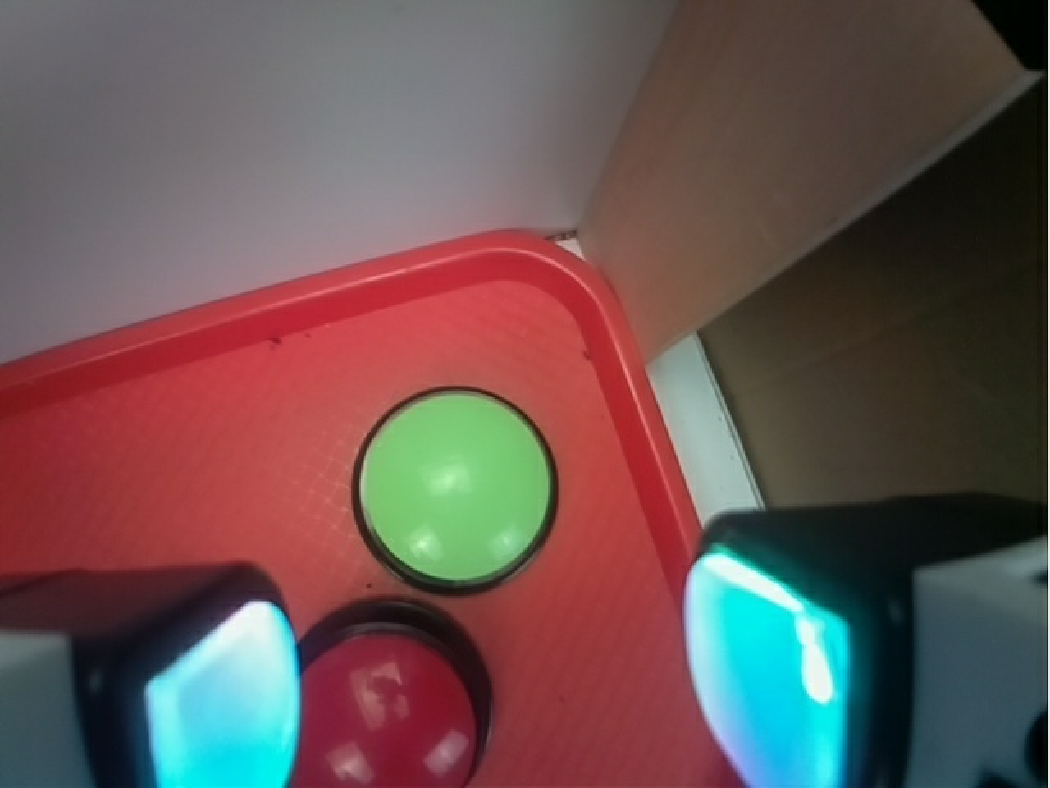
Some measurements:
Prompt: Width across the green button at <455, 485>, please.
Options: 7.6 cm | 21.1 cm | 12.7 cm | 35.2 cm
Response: 7.6 cm

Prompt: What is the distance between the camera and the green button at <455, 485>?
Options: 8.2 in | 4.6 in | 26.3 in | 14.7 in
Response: 8.2 in

